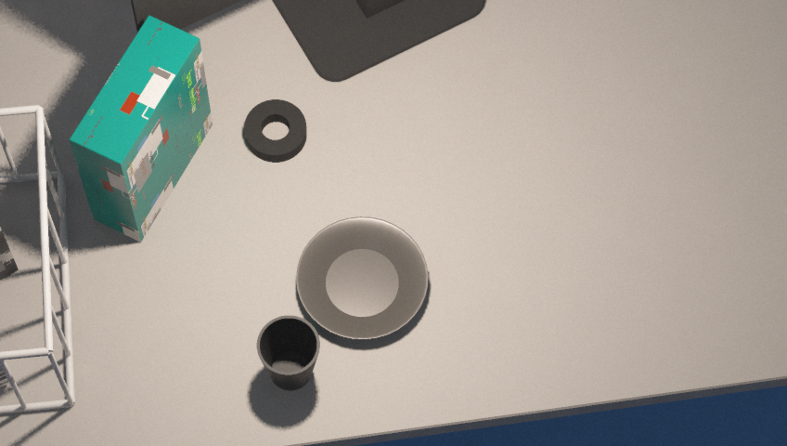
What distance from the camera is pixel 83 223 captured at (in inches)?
82.12

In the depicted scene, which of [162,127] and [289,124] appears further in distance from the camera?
[289,124]

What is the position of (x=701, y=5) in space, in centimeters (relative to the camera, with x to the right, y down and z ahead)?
(35.9, -25.4, 221.3)

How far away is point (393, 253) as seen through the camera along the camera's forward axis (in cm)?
207.0

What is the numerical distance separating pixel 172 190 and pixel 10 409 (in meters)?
0.30

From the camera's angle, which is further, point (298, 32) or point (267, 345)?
point (298, 32)

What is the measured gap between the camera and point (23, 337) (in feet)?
6.66

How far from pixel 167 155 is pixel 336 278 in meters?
0.23

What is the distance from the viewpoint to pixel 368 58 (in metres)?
2.17

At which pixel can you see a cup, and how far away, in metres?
[289, 350], 2.024 metres

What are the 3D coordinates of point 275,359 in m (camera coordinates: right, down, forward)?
(-0.126, 0.145, 2.021)

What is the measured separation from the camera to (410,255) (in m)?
2.06

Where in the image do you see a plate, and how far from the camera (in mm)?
(362,278), 2061 mm

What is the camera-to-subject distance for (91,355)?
2.02m

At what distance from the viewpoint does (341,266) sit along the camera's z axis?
6.781 feet

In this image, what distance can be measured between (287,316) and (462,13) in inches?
17.73

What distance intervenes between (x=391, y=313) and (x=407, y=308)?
0.02 meters

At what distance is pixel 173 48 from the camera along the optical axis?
1950mm
